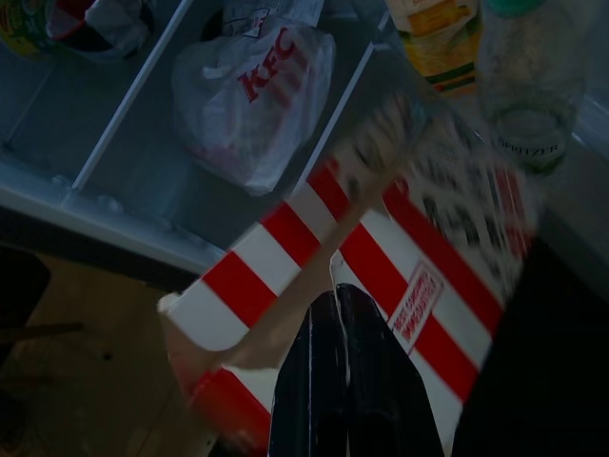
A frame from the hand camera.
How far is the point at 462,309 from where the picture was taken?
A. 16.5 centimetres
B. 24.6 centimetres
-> A
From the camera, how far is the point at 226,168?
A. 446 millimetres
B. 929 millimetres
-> A
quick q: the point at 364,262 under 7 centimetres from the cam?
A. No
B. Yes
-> A
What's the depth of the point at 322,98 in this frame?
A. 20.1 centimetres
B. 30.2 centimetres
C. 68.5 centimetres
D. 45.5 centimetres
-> D
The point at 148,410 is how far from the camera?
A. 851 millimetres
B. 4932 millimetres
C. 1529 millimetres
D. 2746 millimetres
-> A
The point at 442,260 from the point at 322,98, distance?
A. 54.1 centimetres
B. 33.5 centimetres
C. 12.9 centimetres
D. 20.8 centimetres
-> B
